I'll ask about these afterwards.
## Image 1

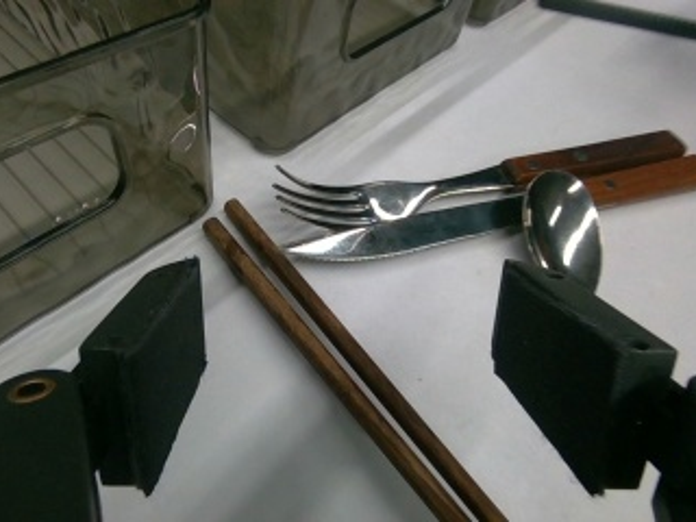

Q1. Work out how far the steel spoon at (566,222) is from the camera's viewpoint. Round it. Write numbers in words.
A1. eighteen centimetres

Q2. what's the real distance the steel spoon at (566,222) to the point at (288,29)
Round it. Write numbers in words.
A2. twelve centimetres

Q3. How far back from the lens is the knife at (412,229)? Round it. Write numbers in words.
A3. eighteen centimetres

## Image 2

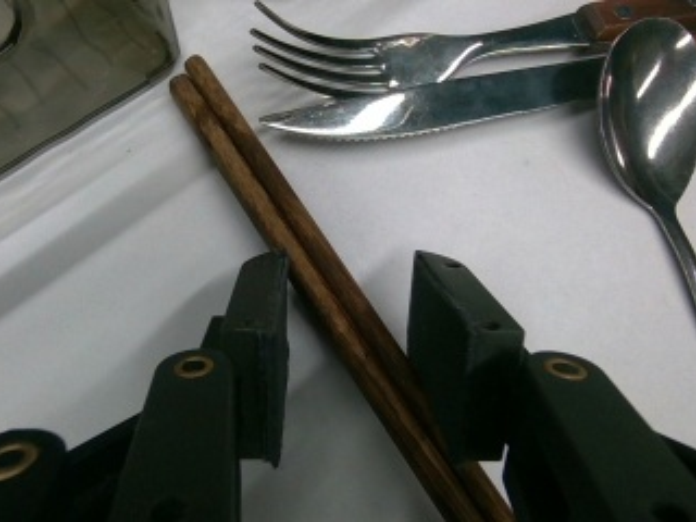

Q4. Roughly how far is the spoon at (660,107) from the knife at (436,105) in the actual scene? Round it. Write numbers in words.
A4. six centimetres

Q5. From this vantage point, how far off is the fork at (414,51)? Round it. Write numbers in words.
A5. fourteen centimetres

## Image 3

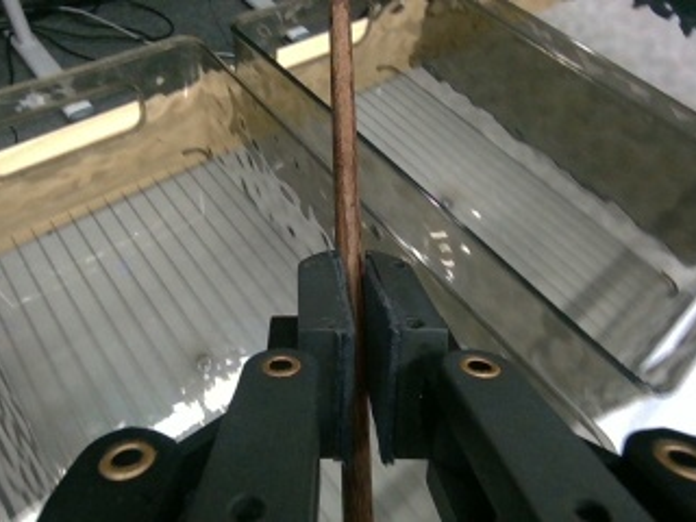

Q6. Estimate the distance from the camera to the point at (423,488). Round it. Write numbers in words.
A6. twenty-one centimetres

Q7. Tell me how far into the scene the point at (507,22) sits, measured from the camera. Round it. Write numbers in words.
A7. thirty centimetres

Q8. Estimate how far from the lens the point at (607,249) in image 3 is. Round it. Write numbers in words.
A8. thirty-one centimetres

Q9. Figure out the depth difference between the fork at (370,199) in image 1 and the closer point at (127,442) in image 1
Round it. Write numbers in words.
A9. twelve centimetres

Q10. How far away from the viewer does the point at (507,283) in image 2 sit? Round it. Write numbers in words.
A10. thirteen centimetres

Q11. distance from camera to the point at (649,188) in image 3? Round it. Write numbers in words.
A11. twenty-nine centimetres

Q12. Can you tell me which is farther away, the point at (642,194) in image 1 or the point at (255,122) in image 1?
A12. the point at (642,194) in image 1

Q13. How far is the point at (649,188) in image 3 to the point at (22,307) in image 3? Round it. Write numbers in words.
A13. thirty-five centimetres

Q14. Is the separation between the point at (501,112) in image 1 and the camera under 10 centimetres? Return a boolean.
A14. false

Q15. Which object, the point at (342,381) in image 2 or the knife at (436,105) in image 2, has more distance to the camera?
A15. the knife at (436,105) in image 2

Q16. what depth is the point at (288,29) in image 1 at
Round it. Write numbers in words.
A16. fifteen centimetres

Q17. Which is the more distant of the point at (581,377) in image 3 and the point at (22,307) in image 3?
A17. the point at (22,307) in image 3

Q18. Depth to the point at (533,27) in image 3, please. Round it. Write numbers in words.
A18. thirty centimetres

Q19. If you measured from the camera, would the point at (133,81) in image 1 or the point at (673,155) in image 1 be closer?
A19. the point at (133,81) in image 1

